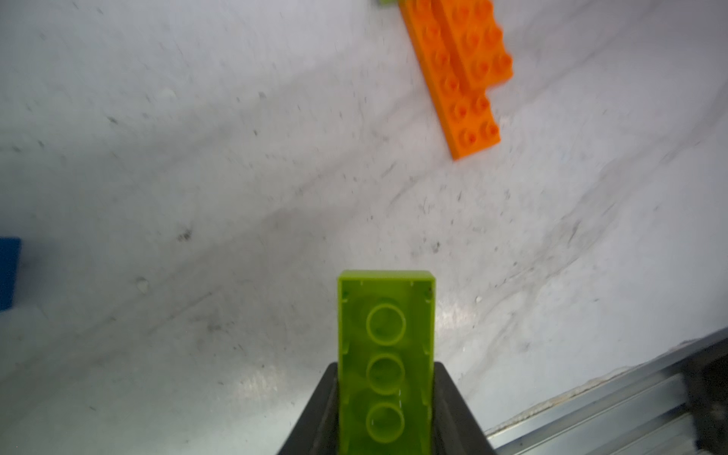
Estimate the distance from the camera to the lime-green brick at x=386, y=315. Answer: about 8.0 cm
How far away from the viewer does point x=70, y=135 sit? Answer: about 12.3 cm
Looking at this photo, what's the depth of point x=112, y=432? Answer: about 12.3 cm
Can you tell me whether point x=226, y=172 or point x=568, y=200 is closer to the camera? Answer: point x=226, y=172
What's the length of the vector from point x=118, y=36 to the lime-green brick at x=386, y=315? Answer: about 18.1 cm
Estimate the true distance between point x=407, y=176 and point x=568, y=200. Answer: about 11.5 cm
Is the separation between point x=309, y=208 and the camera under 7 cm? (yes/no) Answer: no
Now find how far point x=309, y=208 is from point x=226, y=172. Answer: about 4.6 cm
